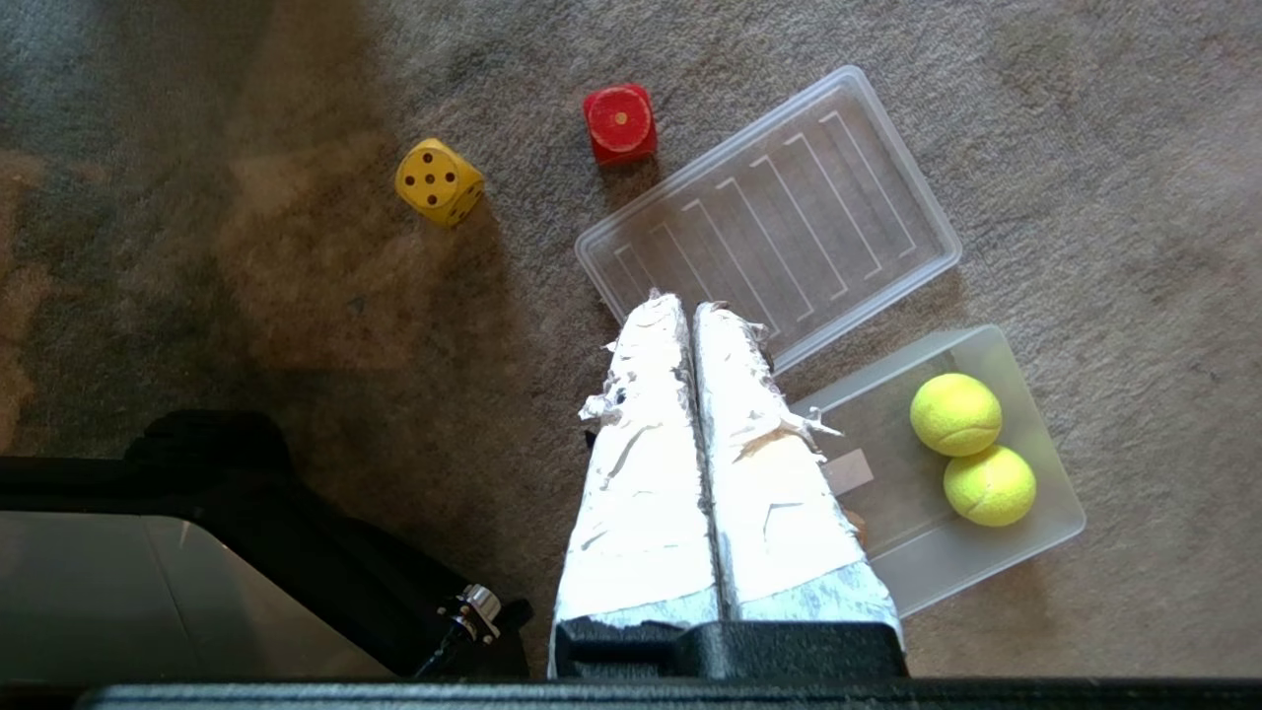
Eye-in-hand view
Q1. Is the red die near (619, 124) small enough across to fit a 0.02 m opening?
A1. No

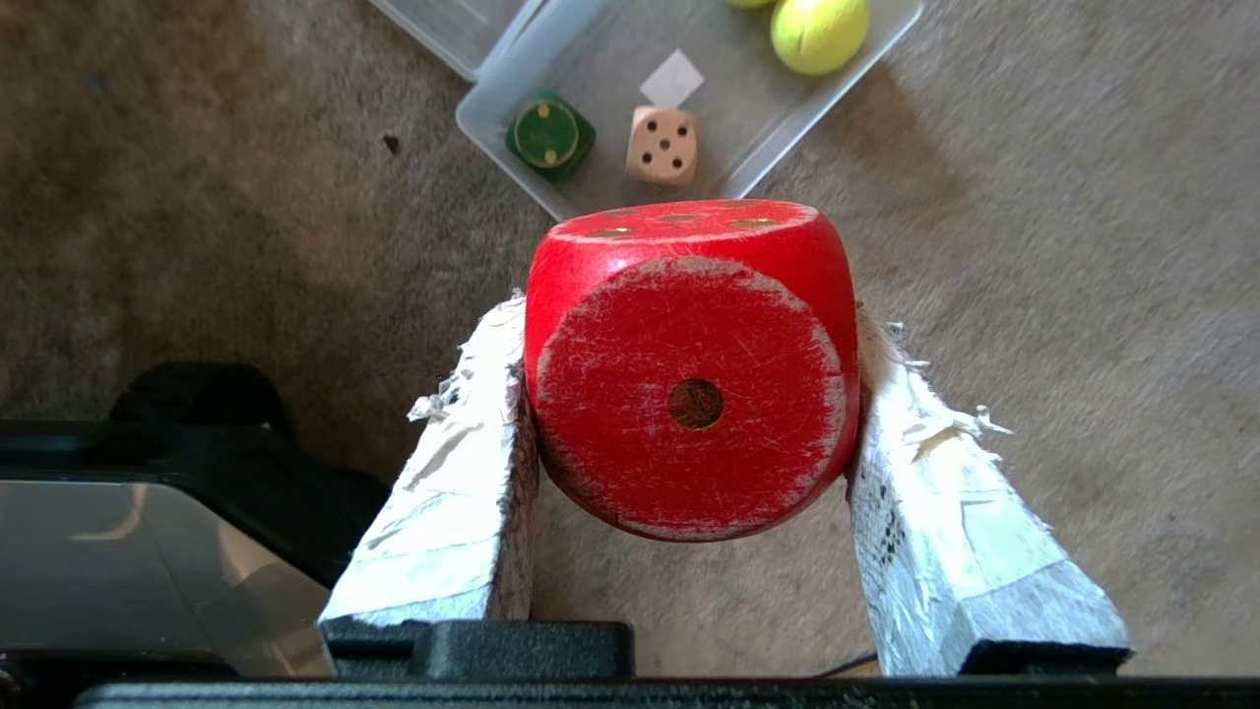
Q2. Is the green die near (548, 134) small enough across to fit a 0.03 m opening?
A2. No

